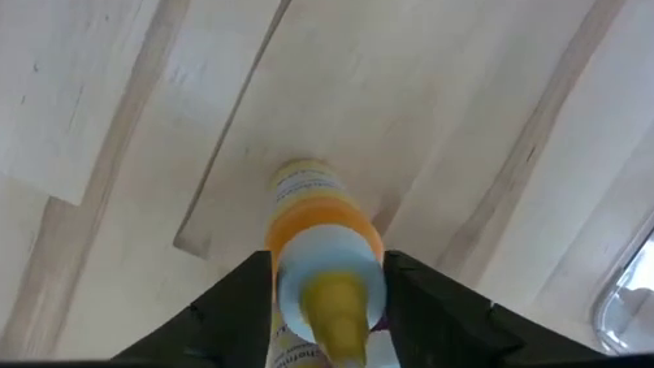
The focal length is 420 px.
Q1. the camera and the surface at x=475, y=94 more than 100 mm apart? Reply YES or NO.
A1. YES

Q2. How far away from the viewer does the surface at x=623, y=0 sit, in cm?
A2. 19.4 cm

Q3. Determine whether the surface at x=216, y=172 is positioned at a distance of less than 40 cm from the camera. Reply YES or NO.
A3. YES

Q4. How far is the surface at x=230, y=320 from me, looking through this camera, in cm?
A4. 6.7 cm

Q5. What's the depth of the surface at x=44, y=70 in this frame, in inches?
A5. 6.5 in

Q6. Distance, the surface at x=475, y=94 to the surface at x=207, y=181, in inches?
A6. 4.9 in

